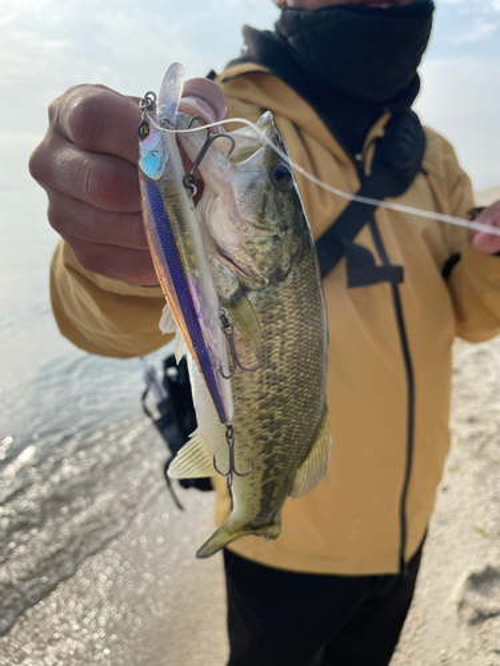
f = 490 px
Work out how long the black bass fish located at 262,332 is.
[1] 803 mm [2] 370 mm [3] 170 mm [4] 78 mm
3
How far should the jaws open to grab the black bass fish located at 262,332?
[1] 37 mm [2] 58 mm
2
